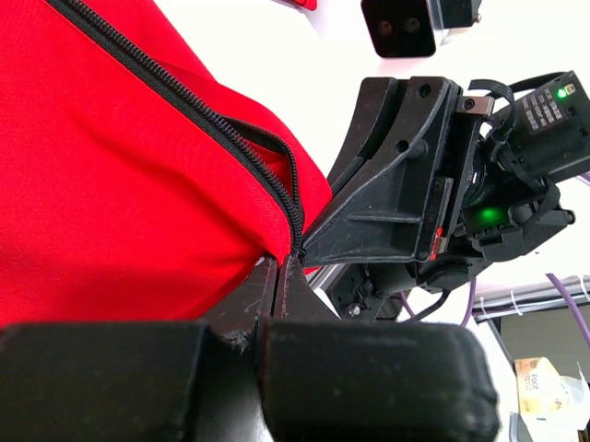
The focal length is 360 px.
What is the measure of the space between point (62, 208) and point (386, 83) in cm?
17.7

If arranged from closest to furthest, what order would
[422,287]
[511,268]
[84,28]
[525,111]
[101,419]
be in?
[101,419] < [84,28] < [525,111] < [422,287] < [511,268]

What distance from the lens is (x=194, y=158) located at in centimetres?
13.1

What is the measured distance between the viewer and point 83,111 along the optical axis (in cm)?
13.2

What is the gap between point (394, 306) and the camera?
1.626 ft

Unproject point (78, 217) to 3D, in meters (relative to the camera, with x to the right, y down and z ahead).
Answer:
(-0.082, -0.003, 0.137)

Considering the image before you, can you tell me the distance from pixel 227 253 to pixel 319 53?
1.834 ft

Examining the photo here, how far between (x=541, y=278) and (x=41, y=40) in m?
0.751

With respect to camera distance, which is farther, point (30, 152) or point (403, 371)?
point (30, 152)

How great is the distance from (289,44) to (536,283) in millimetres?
591

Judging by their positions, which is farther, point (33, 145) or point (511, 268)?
point (511, 268)

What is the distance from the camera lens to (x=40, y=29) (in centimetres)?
12.5

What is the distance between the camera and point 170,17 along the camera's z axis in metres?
0.364

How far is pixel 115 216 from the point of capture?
0.458 feet

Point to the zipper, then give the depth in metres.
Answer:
(214, 131), 0.131 metres

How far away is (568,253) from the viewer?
0.585 meters

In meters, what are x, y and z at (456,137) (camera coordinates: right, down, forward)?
(0.092, -0.050, 0.206)

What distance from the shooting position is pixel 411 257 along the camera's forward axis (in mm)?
206
